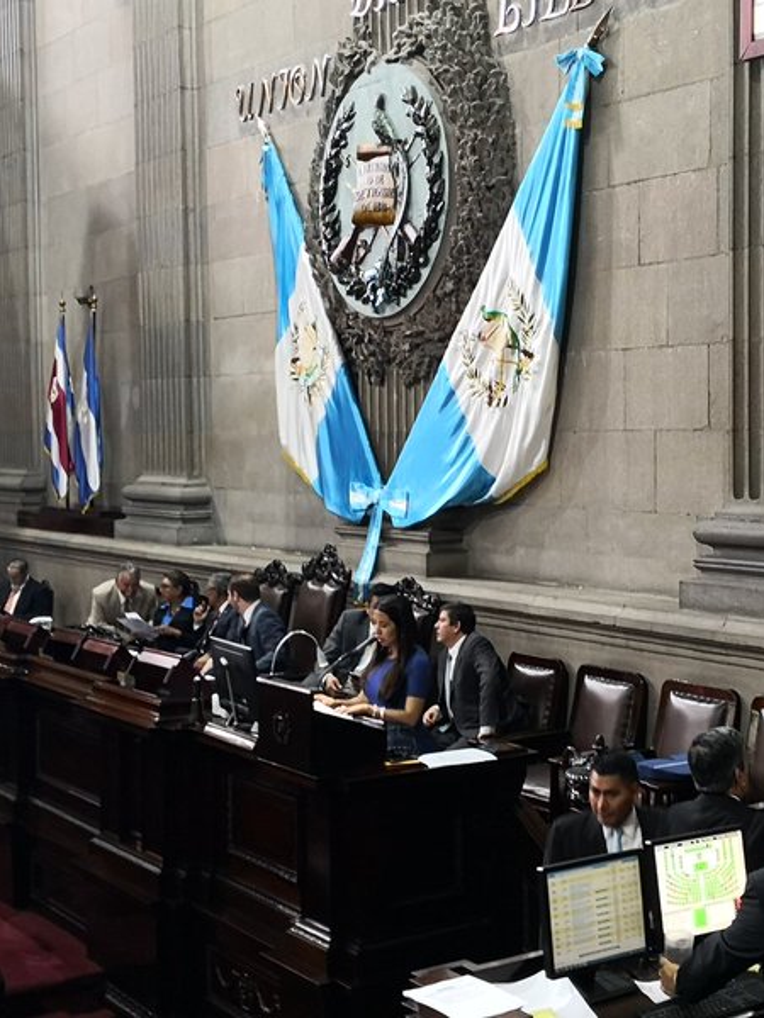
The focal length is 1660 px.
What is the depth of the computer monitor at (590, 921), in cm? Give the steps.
Edges: (596, 856), (596, 967)
Actual size ≈ 28.8 cm
Size in pixels = 967 - 856 = 111 px
Depth = focal length · actual size / size in pixels = 1660 · 28.8 / 111 = 430.7 cm
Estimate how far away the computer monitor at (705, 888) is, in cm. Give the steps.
Edges: (699, 835), (699, 936)
Actual size ≈ 27.5 cm
Size in pixels = 936 - 835 = 101 px
Depth = focal length · actual size / size in pixels = 1660 · 27.5 / 101 = 452.0 cm
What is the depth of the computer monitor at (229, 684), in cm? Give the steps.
Edges: (232, 642), (232, 726)
Actual size ≈ 36.2 cm
Size in pixels = 726 - 642 = 84 px
Depth = focal length · actual size / size in pixels = 1660 · 36.2 / 84 = 715.4 cm
